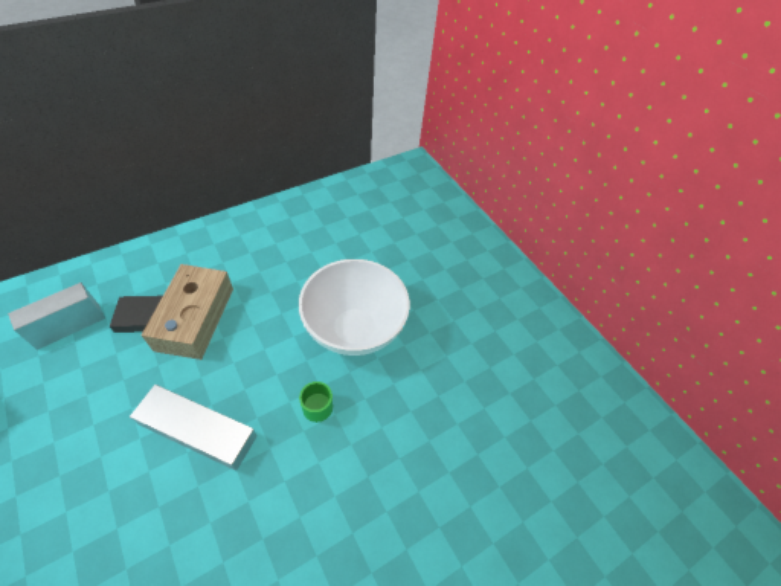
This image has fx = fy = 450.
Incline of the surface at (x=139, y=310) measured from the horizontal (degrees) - 0°
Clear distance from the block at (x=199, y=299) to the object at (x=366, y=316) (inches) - 6 inches
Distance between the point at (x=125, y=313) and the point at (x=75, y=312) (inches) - 3 inches
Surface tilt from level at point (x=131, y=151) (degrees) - 90°
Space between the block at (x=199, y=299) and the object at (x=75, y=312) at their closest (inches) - 4 inches
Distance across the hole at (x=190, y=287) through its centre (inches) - 1 inch
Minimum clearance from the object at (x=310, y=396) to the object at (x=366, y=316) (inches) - 2 inches
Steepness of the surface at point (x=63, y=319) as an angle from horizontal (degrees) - 90°
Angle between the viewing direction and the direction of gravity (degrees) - 36°
